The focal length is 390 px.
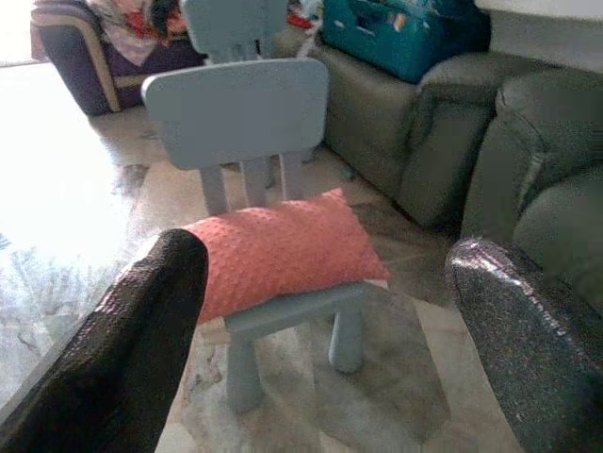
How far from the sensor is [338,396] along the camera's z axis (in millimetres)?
917

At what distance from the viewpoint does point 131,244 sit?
4.287 feet

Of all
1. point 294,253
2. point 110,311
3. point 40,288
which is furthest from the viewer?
point 40,288

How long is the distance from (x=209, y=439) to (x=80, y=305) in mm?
573

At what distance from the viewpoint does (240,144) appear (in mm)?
808

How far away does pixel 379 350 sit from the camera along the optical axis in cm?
101.0

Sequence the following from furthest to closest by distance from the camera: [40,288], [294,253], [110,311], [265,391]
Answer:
[40,288]
[265,391]
[294,253]
[110,311]

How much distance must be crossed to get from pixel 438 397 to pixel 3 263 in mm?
1369

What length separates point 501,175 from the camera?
3.073 ft

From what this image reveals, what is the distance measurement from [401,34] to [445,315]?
2.751 feet

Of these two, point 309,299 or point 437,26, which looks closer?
point 309,299

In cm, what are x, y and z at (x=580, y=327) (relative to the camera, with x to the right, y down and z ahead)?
(4.6, 1.7, 6.3)

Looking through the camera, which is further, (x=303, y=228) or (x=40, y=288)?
(x=40, y=288)

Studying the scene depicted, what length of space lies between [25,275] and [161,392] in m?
1.418

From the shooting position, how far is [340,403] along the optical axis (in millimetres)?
906

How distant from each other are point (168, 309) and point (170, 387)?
0.018 metres

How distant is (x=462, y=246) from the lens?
0.099 m

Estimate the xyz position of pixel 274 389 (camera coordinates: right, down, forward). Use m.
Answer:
(-0.072, 0.401, 0.929)

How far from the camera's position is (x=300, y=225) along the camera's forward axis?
796 millimetres

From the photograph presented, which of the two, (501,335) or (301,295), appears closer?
(501,335)

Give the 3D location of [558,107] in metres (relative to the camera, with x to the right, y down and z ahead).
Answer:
(0.547, -0.252, 0.821)

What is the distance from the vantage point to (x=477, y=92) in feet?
3.086

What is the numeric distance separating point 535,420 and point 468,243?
1.61 inches
